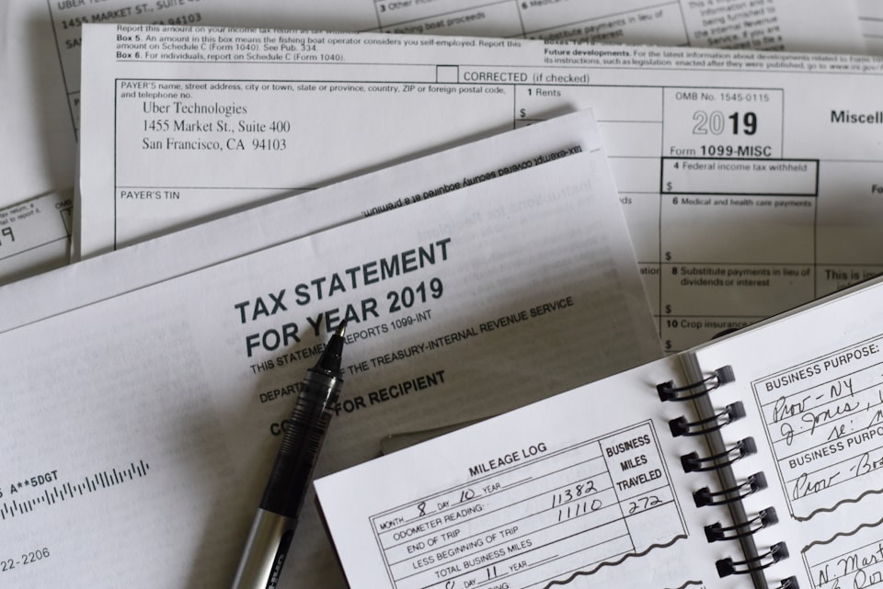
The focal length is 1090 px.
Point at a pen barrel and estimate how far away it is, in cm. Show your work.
Location: (301, 444)
Opposite edges: (279, 514), (326, 372)
Apparent size = sqrt((326 - 279)^2 + (514 - 372)^2) = 150 px
Physical size: about 3.7 cm
Distance = focal length * physical size / apparent size = 1090 * 3.7 / 150 = 26.9 cm
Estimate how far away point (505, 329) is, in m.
0.28
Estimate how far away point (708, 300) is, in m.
0.29
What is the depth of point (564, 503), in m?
0.25
